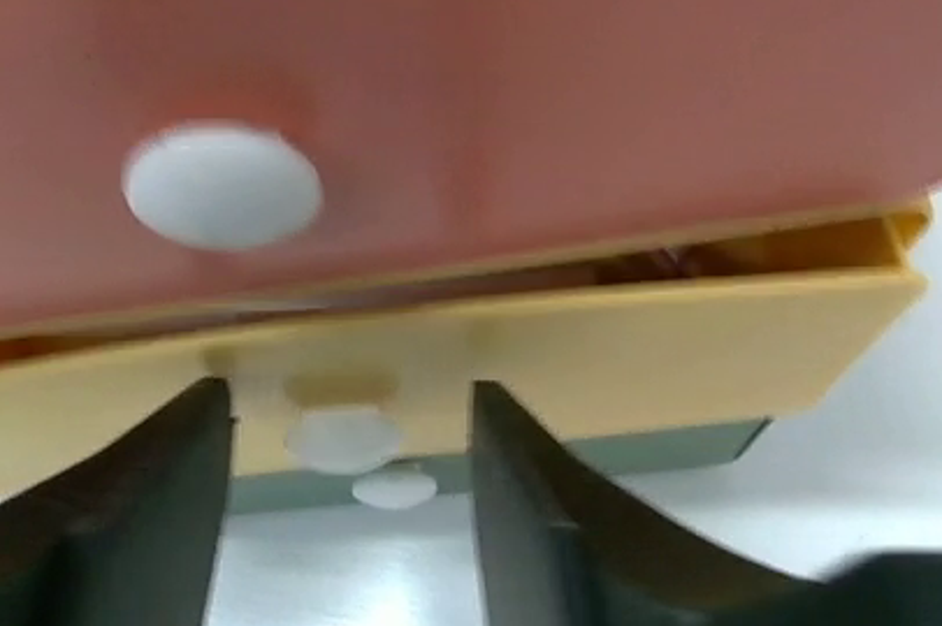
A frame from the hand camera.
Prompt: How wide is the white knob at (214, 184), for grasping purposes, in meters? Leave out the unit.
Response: 0.022

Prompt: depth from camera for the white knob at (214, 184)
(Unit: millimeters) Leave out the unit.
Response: 102

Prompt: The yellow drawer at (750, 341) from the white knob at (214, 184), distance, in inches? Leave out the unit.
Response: 3.8

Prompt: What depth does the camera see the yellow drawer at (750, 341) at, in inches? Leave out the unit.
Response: 5.9

